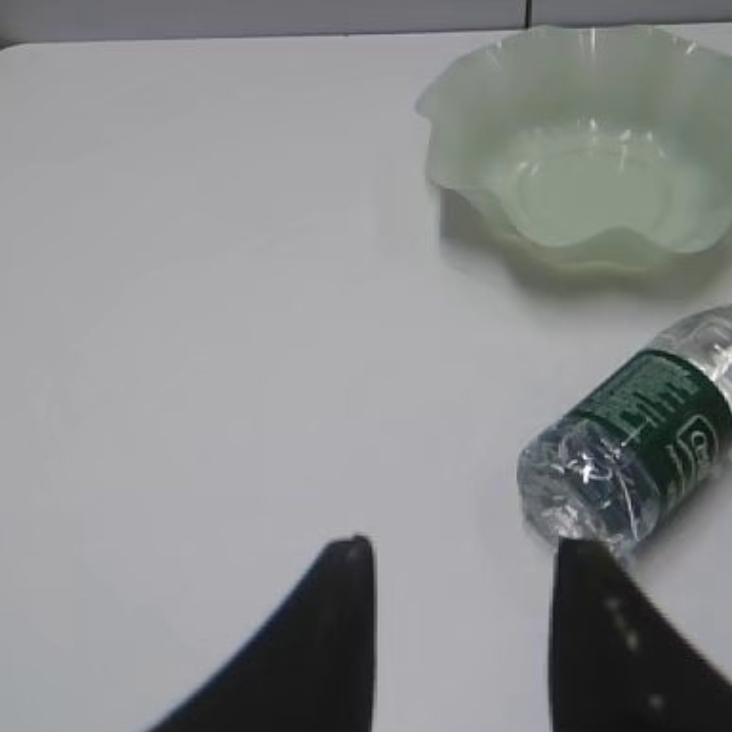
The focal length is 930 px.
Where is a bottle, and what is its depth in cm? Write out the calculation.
Position in the image: (660, 424)
Edges: (617, 368), (723, 464)
Size in the image = sqrt((723 - 617)^2 + (464 - 368)^2) = 143 px
Real size ≈ 6.0 cm
Depth = focal length * real size / size in the image = 930 * 6.0 / 143 = 39.0 cm
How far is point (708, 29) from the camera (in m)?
0.697
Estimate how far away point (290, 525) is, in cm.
41.0
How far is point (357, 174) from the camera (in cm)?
58.2
